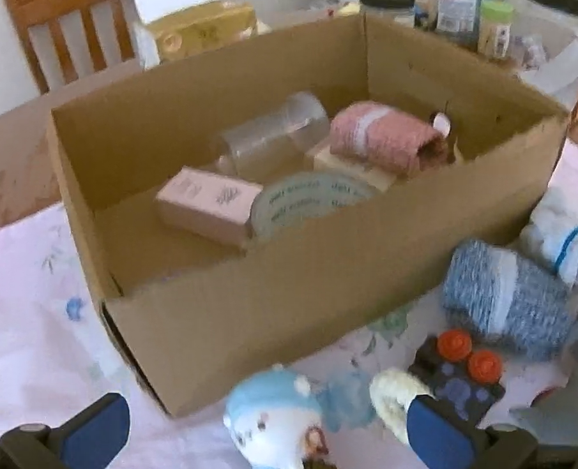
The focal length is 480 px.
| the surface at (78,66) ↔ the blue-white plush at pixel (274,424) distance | 123.4 centimeters |
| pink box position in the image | (207,200) |
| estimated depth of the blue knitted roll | 24.2 centimeters |
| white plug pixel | Not in the image |
